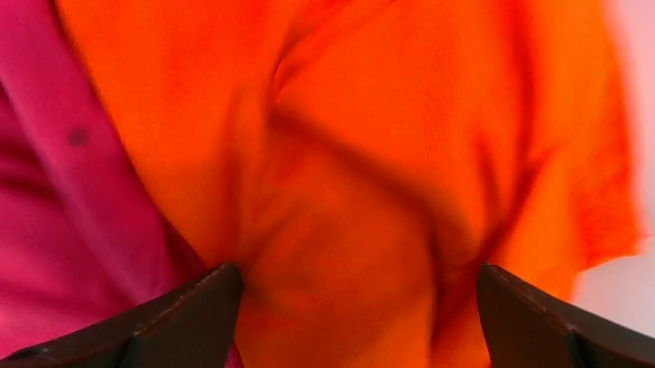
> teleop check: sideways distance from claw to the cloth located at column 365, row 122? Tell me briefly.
0.3cm right, roughly.
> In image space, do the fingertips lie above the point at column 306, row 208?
No.
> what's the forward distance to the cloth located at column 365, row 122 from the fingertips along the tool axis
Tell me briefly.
2.4cm from the fingertips.
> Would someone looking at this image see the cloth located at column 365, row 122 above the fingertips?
Yes.
